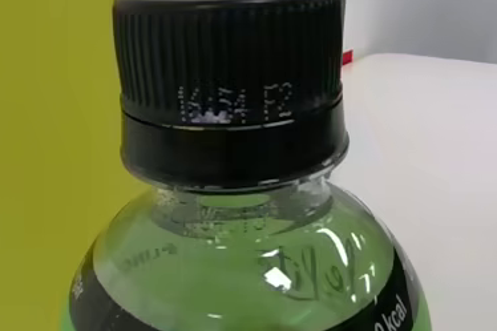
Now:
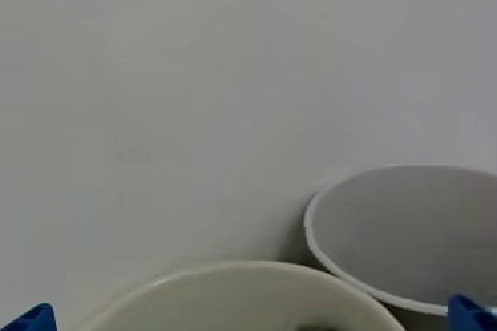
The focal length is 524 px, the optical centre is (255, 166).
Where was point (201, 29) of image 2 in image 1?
out of view
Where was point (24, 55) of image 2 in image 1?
out of view
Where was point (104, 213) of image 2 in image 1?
out of view
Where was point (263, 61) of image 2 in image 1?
out of view
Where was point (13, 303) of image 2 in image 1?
out of view
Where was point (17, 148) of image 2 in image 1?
out of view
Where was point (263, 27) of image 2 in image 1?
out of view
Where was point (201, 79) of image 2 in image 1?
out of view
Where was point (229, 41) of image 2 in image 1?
out of view
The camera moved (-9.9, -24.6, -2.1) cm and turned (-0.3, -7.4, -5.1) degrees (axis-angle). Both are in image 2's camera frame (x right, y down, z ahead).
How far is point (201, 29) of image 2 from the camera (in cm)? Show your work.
In image 1: out of view, so can't triangulate
Depth: about 33.4 cm
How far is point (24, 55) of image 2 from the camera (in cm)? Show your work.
In image 1: out of view, so can't triangulate
Depth: about 27.1 cm
